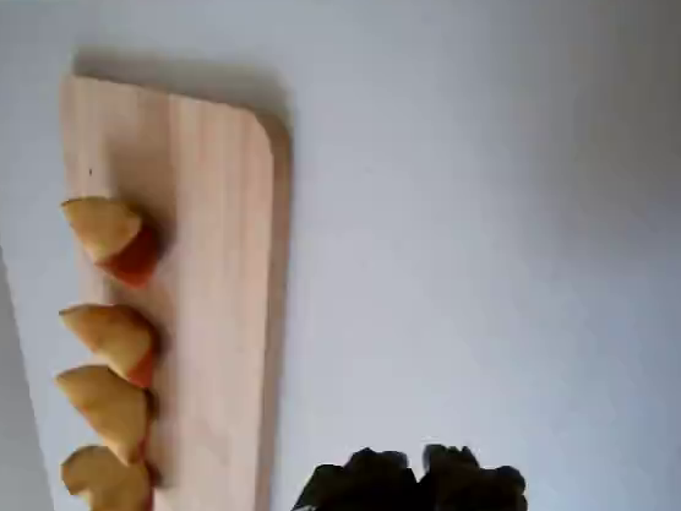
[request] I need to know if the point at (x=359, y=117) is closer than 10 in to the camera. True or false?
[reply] True.
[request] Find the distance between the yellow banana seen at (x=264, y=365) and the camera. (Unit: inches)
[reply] I can't spot any yellow banana.
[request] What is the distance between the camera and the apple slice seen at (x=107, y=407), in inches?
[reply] 8.2 in.
